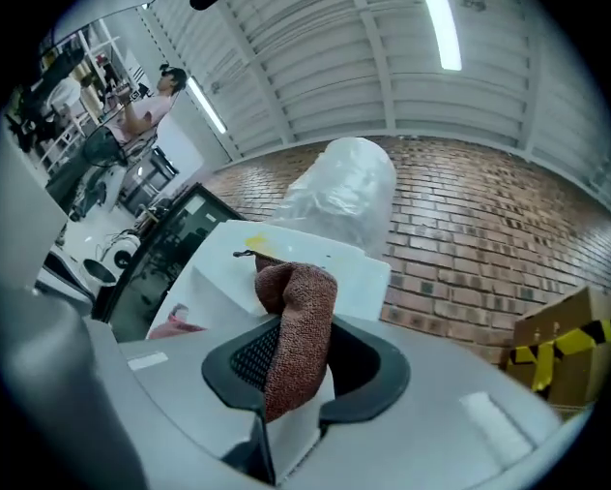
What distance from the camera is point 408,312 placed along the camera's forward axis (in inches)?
15.56

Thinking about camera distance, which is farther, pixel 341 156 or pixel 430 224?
pixel 430 224

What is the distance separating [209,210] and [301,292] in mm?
834

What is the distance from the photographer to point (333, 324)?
81mm

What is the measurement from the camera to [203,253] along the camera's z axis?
0.723ft

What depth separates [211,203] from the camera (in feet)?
2.335

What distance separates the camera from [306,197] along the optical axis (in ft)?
0.894

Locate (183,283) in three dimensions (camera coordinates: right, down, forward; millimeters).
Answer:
(-207, 66, 202)

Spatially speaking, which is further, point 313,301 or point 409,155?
point 409,155

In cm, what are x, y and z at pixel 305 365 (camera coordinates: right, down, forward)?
(0.0, 7.0, 7.1)

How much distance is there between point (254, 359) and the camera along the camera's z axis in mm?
66

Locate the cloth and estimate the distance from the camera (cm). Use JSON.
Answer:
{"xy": [303, 327], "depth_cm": 7.7}

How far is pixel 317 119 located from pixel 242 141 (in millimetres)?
1792

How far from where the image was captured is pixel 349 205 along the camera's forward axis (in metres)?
0.251

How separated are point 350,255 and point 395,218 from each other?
2.023 feet

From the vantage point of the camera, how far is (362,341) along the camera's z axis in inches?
2.52

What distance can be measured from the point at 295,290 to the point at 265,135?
9.918ft

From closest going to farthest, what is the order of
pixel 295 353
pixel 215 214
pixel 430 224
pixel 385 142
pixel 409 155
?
pixel 295 353 < pixel 430 224 < pixel 215 214 < pixel 409 155 < pixel 385 142
